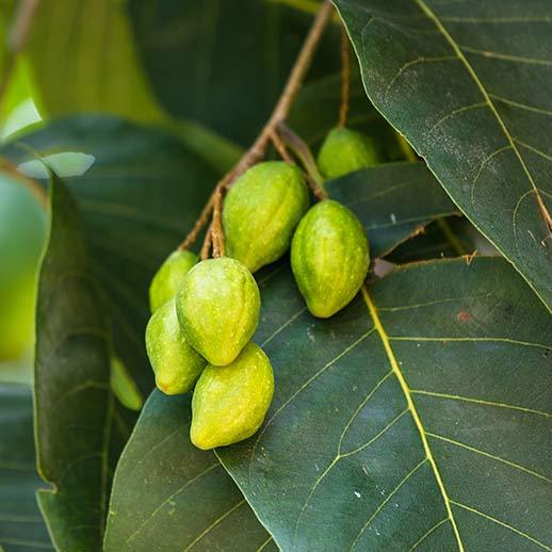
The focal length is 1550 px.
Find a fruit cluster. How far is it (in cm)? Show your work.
Position in the image: (232, 295)
Edge pixels: (191, 436), (351, 132)
Span in pixels = sqrt((351 - 191)^2 + (436 - 132)^2) = 344 px
Real span: about 7.2 cm
Distance = focal length * real span / span in pixels = 1550 * 7.2 / 344 = 32.4 cm
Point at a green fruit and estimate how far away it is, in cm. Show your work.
Position in the image: (329, 257)
Edge pixels: (325, 318), (331, 199)
Span in pixels = sqrt((331 - 325)^2 + (318 - 199)^2) = 119 px
Real span: about 2.5 cm
Distance = focal length * real span / span in pixels = 1550 * 2.5 / 119 = 32.6 cm
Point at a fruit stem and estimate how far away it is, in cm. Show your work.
Position in the image: (344, 77)
Edge pixels: (343, 126), (344, 27)
Span in pixels = sqrt((344 - 343)^2 + (126 - 27)^2) = 99 px
Real span: about 2.5 cm
Distance = focal length * real span / span in pixels = 1550 * 2.5 / 99 = 39.1 cm
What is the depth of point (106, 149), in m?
0.49
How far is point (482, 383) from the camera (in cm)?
32.3
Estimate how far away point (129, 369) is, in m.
0.43
